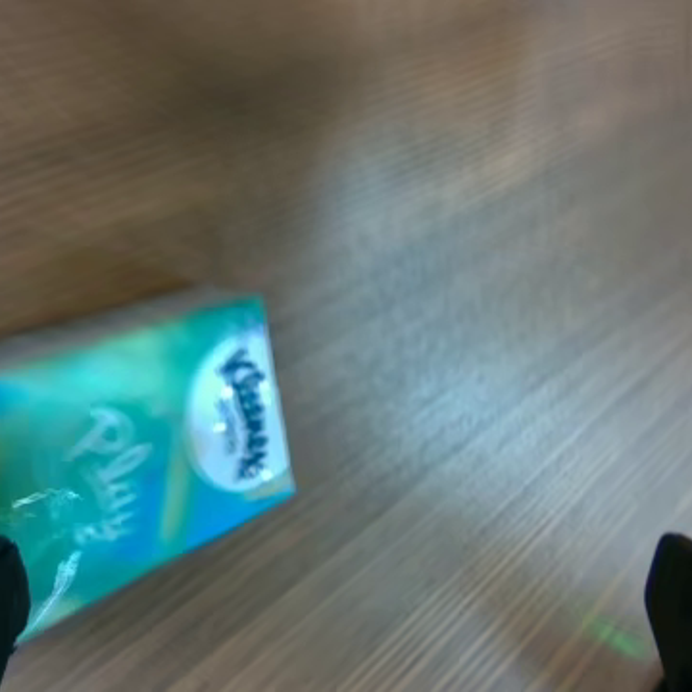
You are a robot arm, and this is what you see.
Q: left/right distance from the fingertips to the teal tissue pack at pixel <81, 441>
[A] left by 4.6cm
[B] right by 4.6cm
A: A
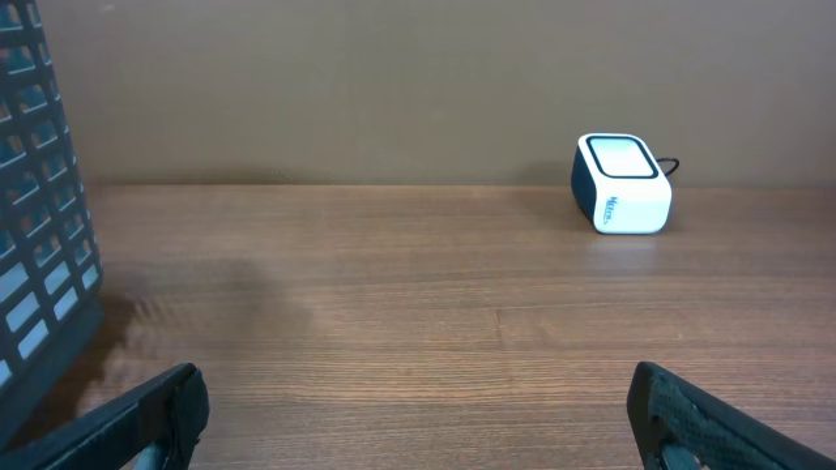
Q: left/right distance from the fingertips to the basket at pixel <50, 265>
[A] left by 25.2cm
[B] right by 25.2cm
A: A
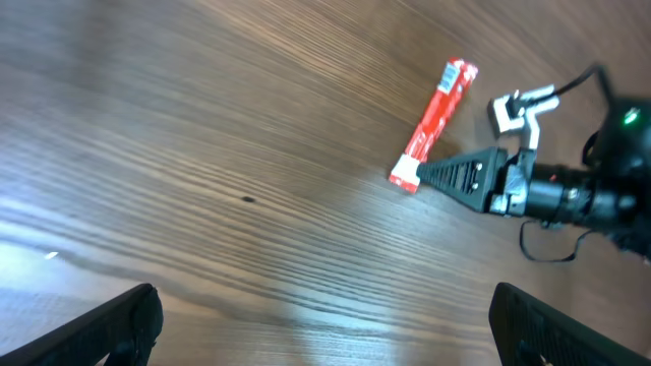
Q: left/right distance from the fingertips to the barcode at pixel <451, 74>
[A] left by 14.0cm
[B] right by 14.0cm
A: B
